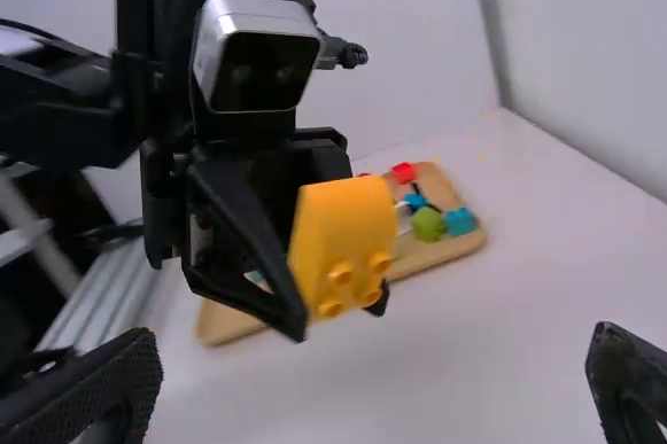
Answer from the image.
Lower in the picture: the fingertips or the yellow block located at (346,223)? the fingertips
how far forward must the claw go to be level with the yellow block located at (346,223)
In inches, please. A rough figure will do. 2
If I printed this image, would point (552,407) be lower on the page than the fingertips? yes
